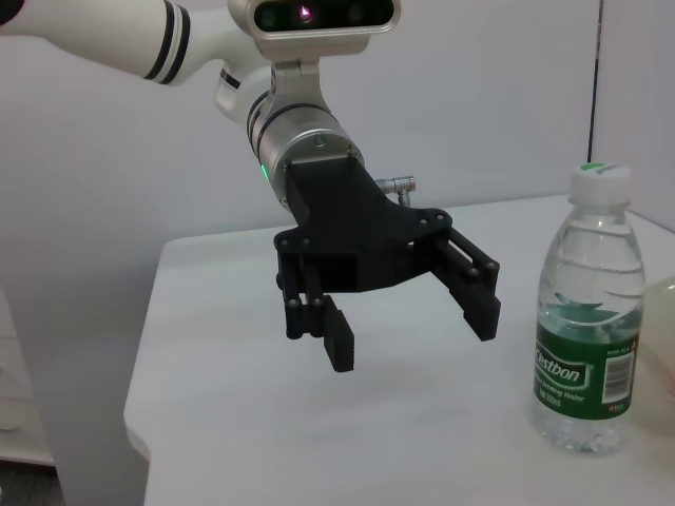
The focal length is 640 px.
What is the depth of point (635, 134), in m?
0.798
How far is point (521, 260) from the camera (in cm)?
70.3
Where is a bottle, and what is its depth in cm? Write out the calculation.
Location: (592, 284)
Endpoints: (578, 451), (602, 163)
Size in pixels = √((602 − 578)² + (451 − 163)²) = 289 px
True size ≈ 17.8 cm
Depth = focal length × true size ÷ size in pixels = 640 × 17.8 ÷ 289 = 39.4 cm
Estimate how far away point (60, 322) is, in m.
0.875
